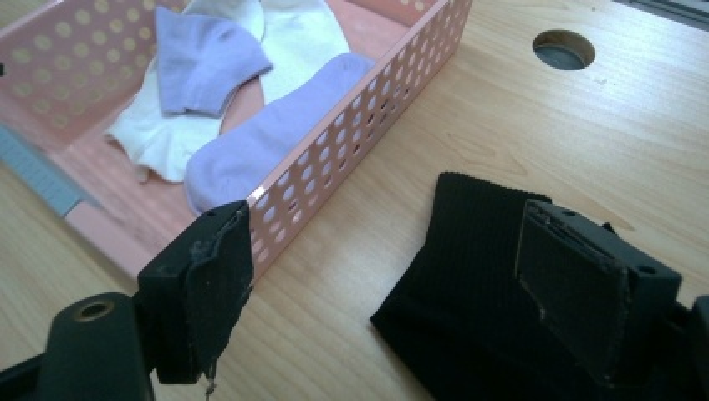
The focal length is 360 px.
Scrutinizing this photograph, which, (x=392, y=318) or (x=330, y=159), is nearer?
(x=392, y=318)

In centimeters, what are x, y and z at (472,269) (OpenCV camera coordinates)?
(6.4, 3.8, 19.7)

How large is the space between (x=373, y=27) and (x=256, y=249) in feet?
0.767

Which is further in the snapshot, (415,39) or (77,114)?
(77,114)

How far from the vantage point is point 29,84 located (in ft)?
0.786

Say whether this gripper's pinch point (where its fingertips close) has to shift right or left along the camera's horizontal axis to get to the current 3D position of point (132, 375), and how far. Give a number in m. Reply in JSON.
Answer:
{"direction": "left", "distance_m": 0.038}

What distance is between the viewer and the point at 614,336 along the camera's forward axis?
0.065 meters

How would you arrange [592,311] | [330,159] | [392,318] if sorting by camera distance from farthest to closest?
[330,159], [392,318], [592,311]

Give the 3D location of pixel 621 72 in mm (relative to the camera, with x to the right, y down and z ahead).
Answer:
(215, -103, 290)

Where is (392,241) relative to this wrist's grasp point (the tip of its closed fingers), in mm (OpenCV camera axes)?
(16, 20, 122)

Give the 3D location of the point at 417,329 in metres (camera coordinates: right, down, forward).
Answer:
(0.032, 0.067, 0.186)

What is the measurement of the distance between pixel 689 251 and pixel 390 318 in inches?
7.56

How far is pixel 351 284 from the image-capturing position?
0.223m

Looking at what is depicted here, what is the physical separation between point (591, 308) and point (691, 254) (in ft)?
0.720

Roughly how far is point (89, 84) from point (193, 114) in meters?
0.075

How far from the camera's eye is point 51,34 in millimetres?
236

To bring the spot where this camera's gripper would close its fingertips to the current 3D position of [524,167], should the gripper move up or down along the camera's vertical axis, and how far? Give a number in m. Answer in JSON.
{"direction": "up", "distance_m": 0.029}

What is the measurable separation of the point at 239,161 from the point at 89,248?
0.115 metres

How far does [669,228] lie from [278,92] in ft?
0.947

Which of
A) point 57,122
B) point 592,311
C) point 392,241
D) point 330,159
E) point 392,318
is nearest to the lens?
point 592,311

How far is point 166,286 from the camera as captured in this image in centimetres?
6.3

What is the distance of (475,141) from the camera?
0.874ft

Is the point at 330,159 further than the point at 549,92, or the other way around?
the point at 549,92

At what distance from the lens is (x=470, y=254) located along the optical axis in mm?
202

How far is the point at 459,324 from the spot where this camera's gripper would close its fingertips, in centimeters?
10.2

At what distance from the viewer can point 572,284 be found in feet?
0.247

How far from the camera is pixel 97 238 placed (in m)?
0.153
